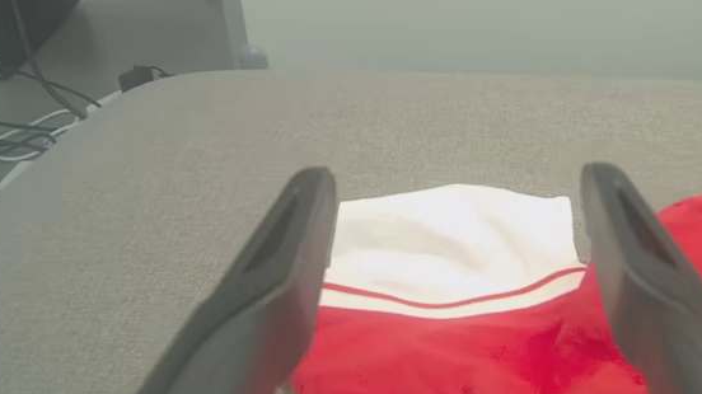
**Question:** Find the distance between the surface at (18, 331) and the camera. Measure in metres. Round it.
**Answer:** 0.35 m.

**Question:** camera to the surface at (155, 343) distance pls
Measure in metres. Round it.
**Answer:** 0.32 m.

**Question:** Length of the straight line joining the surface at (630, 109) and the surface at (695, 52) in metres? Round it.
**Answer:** 0.42 m.

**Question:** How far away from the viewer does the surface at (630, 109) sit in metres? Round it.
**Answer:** 0.44 m.

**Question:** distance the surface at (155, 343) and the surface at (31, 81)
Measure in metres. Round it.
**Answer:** 1.36 m.

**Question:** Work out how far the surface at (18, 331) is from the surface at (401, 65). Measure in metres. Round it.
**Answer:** 0.63 m.

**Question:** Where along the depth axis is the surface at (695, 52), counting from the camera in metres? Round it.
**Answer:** 0.76 m.

